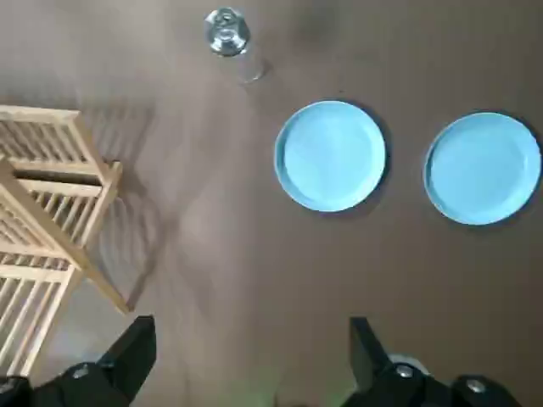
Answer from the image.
the surface at (233, 46) to the surface at (278, 159) straight line (metres) = 0.212
more distant of the surface at (233, 46) / the surface at (278, 159) = surface at (278, 159)
real distance the surface at (526, 93) to the surface at (349, 214) (metres) = 0.341
the surface at (122, 129) depth (from camera) (metres) = 0.588
